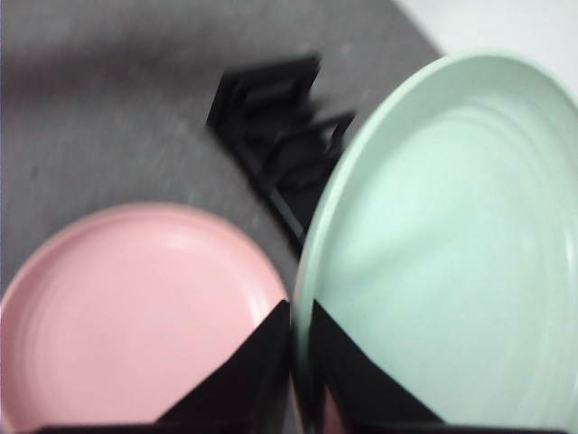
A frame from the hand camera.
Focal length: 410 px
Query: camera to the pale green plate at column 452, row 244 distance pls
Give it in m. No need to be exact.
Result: Roughly 0.17m.
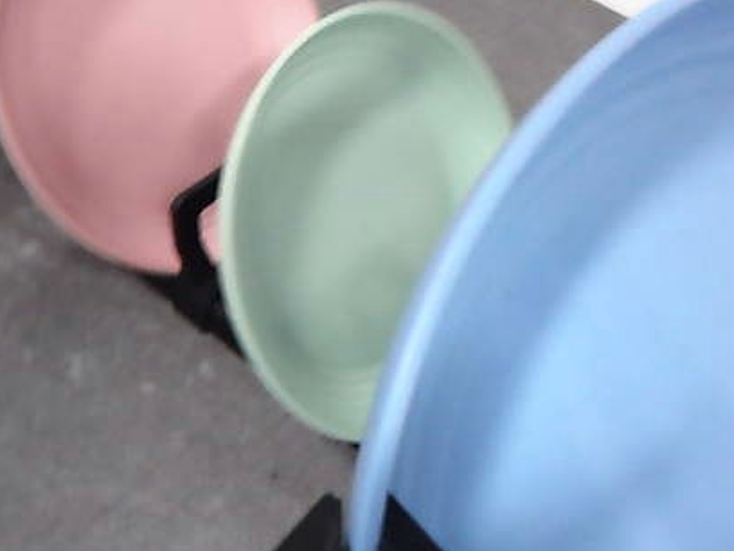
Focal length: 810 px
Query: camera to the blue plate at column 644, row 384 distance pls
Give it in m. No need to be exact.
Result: Roughly 0.14m.
